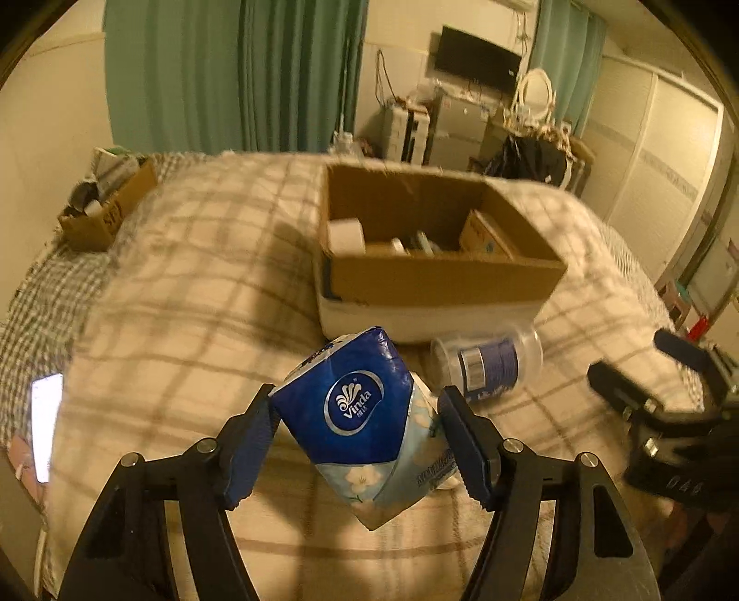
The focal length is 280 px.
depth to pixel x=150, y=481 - 5.3 centimeters
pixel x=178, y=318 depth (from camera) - 18.6 centimeters
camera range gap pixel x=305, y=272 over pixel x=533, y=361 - 9.4 centimeters
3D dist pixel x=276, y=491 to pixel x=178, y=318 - 14.6 centimeters
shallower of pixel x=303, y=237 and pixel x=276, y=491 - Pixel x=276, y=491
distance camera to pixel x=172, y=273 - 22.4 centimeters
